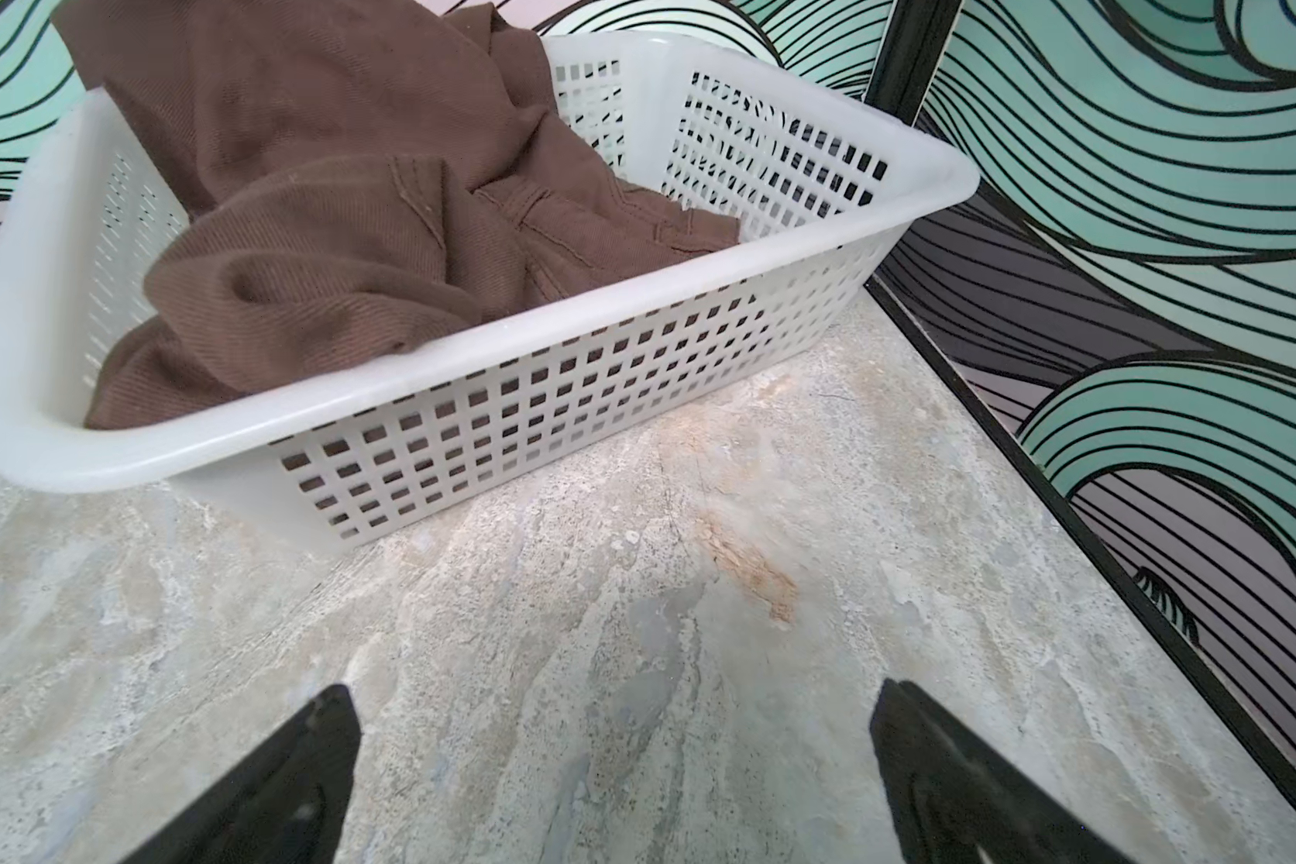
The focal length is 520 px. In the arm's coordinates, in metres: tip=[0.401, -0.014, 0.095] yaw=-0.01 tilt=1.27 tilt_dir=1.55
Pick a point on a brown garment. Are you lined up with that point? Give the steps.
Brown garment: pixel (385, 166)
Going straight down, the gripper lands at: (587, 825)
Error right in the image ≈ -0.083 m
Error up in the image ≈ 0.158 m
Image right, in the arm's axes = (cos(yaw), sin(yaw)) = (cos(-0.01), sin(-0.01)) = (1.000, -0.010)
Image up, in the arm's axes = (-sin(yaw), cos(yaw)) = (0.010, 1.000)
Move = error right × image right + error up × image up = -0.083 × (1.000, -0.010) + 0.158 × (0.010, 1.000) = (-0.081, 0.159) m
Target = tip + move = (0.401, -0.014) + (-0.081, 0.159) = (0.320, 0.145) m
Distance to move = √((-0.081)² + 0.159²) = 0.178 m
Lined up (within 0.02 m)? 0.178 ≥ 0.02, so no
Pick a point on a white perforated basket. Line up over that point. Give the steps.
White perforated basket: pixel (338, 456)
Going straight down, the gripper lands at: (587, 825)
Error right in the image ≈ -0.080 m
Error up in the image ≈ 0.070 m
Image right, in the arm's axes = (cos(yaw), sin(yaw)) = (cos(-0.01), sin(-0.01)) = (1.000, -0.010)
Image up, in the arm's axes = (-sin(yaw), cos(yaw)) = (0.010, 1.000)
Move = error right × image right + error up × image up = -0.080 × (1.000, -0.010) + 0.070 × (0.010, 1.000) = (-0.079, 0.071) m
Target = tip + move = (0.401, -0.014) + (-0.079, 0.071) = (0.322, 0.057) m
Distance to move = √((-0.079)² + 0.071²) = 0.106 m
Already lined up (within 0.02 m)? 0.106 ≥ 0.02, so no
